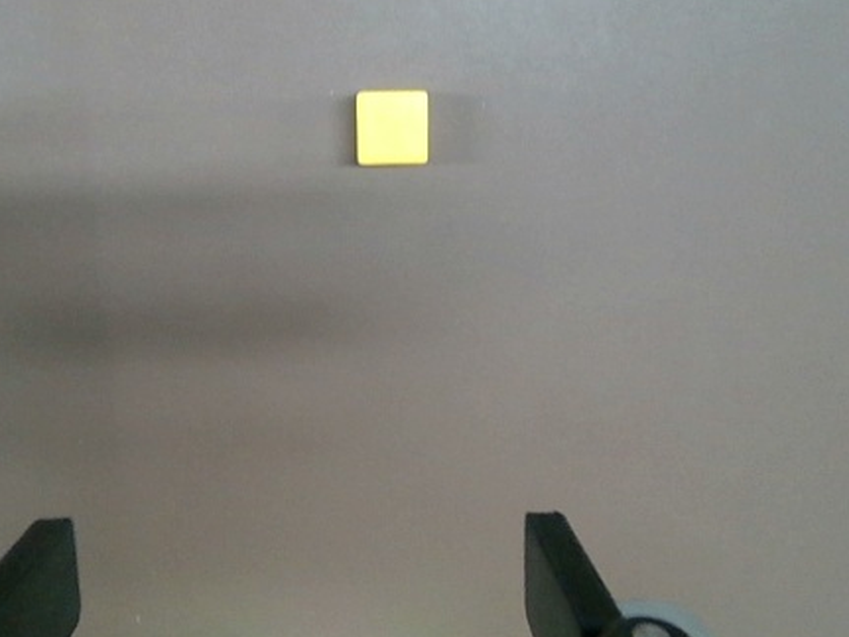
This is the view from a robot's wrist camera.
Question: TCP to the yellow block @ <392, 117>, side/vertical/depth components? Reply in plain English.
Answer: Approximately 4.4 cm right, 10.9 cm up and 39.1 cm forward.

